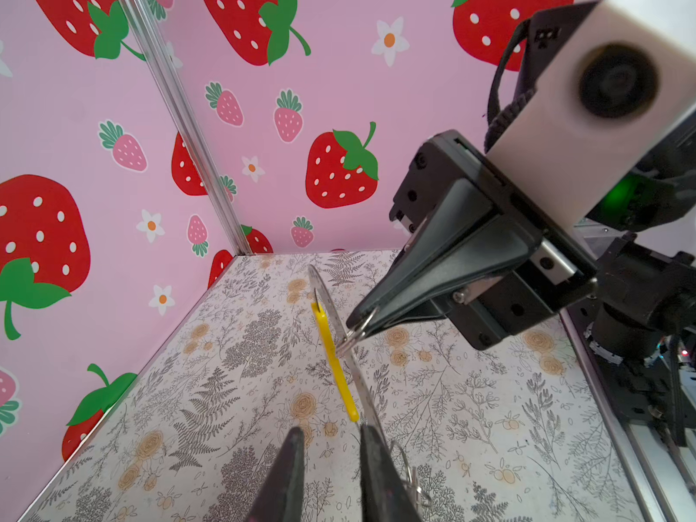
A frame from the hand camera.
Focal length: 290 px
Of the surface at 62,317 and the surface at 675,61, the camera is closer to the surface at 675,61.
The surface at 165,447 lies at roughly 16 inches from the camera.
In the comparison between the surface at 165,460 and the surface at 585,477, the closer to the camera is the surface at 585,477.
